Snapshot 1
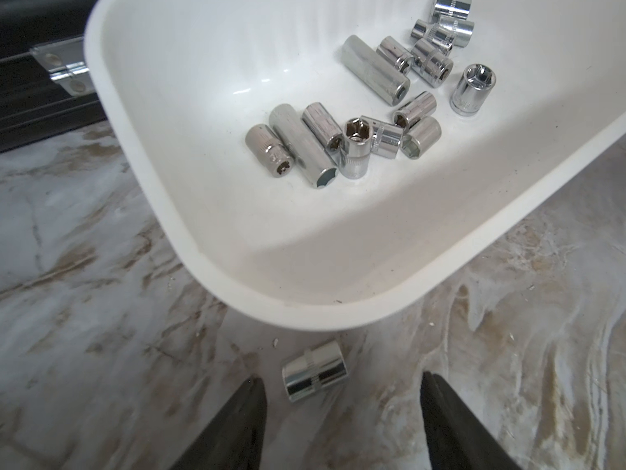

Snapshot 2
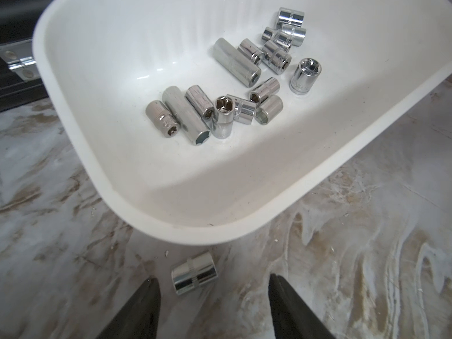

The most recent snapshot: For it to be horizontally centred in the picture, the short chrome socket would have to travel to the left.
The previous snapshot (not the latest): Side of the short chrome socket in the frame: right.
